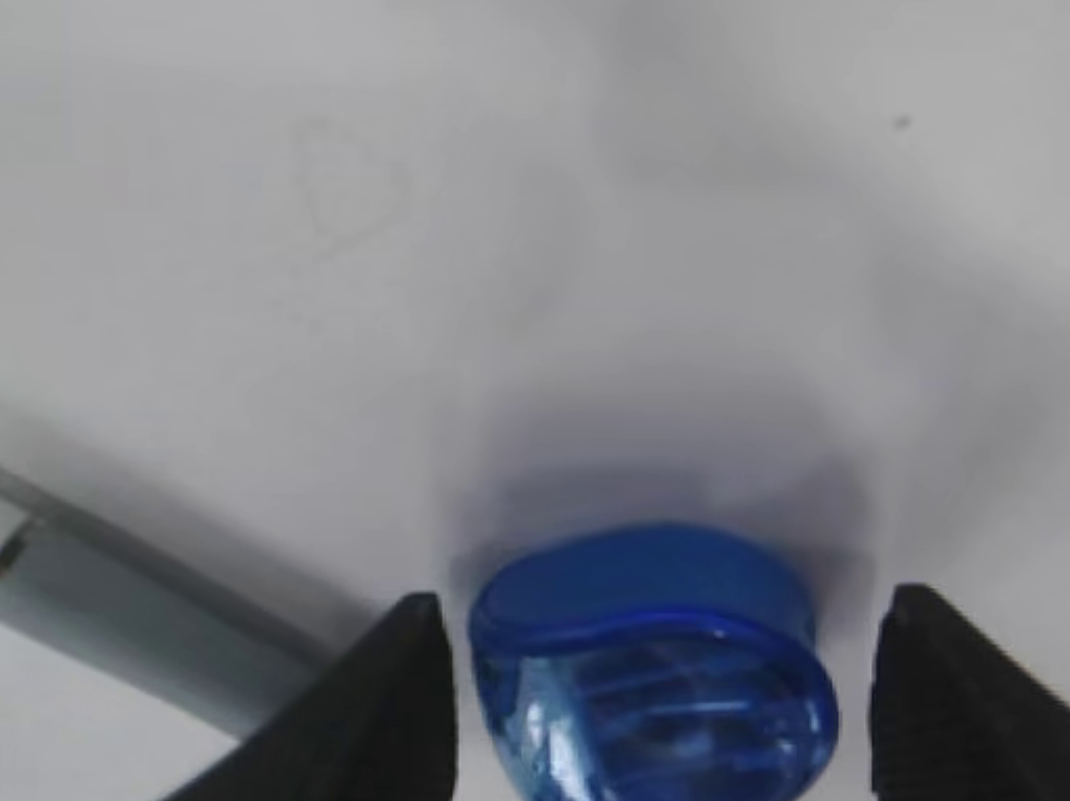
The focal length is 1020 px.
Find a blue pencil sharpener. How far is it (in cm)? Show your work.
Pixel: (647, 683)
Edge pixels: (489, 728), (815, 648)
Size in the image = sqrt((815 - 489)^2 + (728 - 648)^2) = 336 px
Real size ≈ 3.6 cm
Distance = focal length * real size / size in the image = 1020 * 3.6 / 336 = 10.9 cm
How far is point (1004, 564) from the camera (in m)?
0.13
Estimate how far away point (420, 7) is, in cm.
9.7
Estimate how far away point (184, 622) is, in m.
0.12
